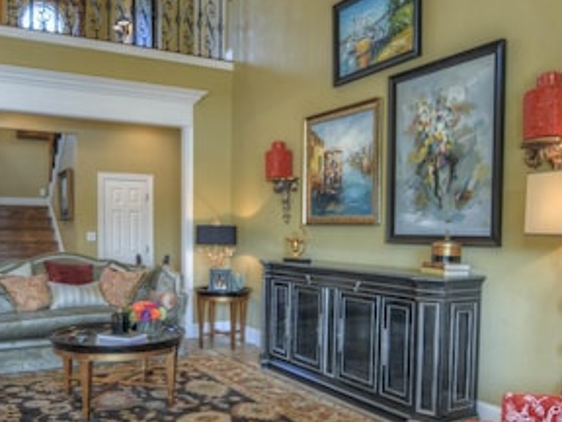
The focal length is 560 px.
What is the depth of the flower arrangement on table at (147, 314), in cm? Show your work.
Edges: (128, 315), (166, 315)
True span: about 27.3 cm
Span in the image = 166 - 128 = 38 px
Distance = focal length * true span / span in the image = 560 * 27.3 / 38 = 402.3 cm
